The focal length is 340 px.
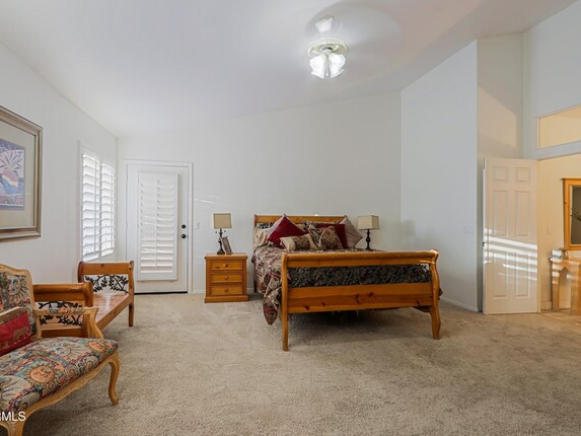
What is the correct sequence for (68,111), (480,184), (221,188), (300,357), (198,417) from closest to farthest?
(198,417)
(300,357)
(68,111)
(480,184)
(221,188)

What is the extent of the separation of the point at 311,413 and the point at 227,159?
4.20m

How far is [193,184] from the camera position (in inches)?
212

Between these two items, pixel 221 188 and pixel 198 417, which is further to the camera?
pixel 221 188

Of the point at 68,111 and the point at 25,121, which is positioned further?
the point at 68,111

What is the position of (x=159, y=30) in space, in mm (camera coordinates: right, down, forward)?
(-1031, -1473, 2612)

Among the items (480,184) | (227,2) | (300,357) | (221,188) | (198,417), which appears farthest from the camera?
(221,188)

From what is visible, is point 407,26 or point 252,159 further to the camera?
point 252,159

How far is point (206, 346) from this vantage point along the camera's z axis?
10.3 ft

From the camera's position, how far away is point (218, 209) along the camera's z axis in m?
5.45

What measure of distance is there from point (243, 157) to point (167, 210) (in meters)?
1.49

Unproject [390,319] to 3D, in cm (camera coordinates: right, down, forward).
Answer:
(119, 121, 404)

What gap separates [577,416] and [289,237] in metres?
3.40

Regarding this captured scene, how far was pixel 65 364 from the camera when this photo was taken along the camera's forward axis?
5.64 ft

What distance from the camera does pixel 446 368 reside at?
2740 mm

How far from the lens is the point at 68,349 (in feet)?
6.07

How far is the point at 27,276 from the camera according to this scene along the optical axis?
2193 millimetres

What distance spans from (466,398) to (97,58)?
152 inches

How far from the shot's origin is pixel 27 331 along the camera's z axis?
1.96 metres

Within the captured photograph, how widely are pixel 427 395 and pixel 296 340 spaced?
1.34 m

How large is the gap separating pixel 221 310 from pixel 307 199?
2.39 metres

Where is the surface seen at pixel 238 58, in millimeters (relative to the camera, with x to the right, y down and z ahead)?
(-525, -1611, 3379)

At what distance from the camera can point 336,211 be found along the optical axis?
19.2ft
